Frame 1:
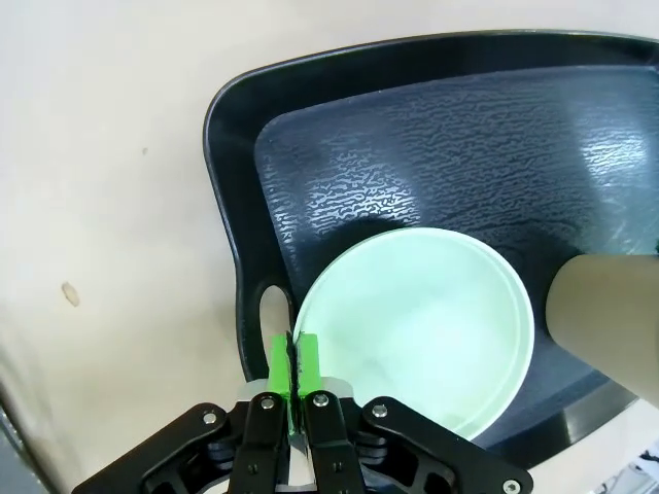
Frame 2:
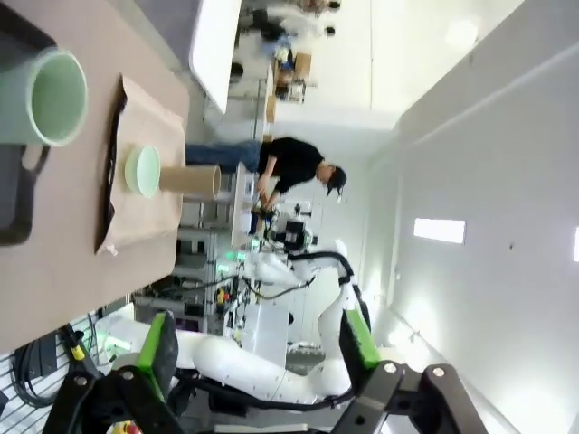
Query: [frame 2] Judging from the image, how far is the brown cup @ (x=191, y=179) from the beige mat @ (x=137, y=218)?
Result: roughly 18.2 cm
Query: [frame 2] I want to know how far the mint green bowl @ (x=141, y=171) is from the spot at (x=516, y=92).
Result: roughly 219.1 cm
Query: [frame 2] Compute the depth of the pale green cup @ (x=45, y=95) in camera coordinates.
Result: roughly 25.5 cm
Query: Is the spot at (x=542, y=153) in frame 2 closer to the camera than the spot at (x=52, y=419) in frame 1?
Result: nope
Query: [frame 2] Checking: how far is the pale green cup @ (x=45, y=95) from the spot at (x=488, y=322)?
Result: roughly 232.9 cm
